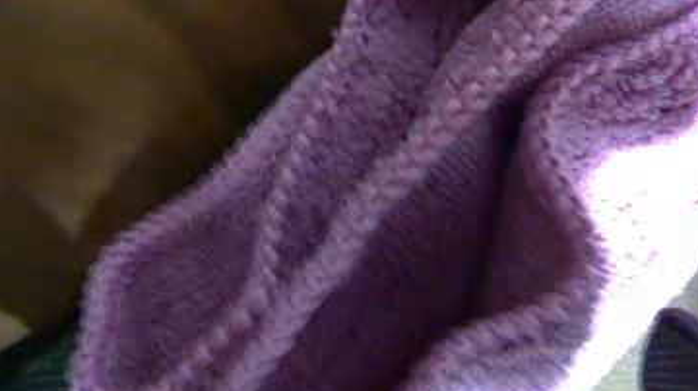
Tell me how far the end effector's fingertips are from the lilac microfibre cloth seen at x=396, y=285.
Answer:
0.021 metres.
